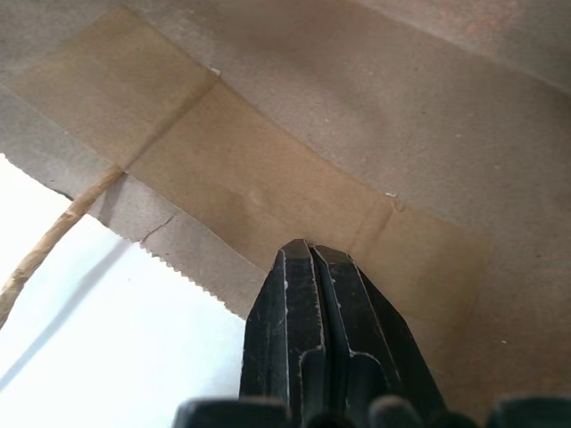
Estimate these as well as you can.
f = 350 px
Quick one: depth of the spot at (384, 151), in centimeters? around 11.4 cm
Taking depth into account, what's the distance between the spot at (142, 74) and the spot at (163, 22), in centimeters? around 2.5 cm
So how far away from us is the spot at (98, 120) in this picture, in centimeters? around 11.1 cm
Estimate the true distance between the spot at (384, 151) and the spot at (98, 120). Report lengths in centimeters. around 9.2 cm
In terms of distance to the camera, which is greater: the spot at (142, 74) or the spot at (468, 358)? the spot at (142, 74)
